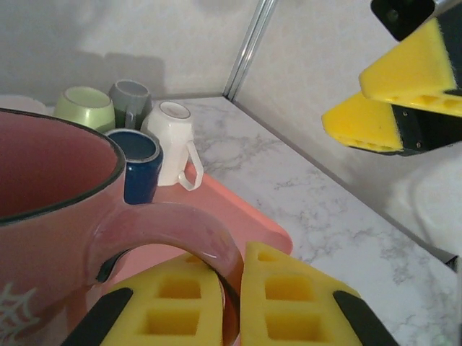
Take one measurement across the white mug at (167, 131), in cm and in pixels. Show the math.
True size ≈ 12.5 cm
Edges: (161, 102), (179, 183)
Size in the image = √((179 - 161)² + (183 - 102)²) = 83 px
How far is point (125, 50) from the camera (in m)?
0.563
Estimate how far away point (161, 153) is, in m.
0.357
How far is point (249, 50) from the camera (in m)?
0.818
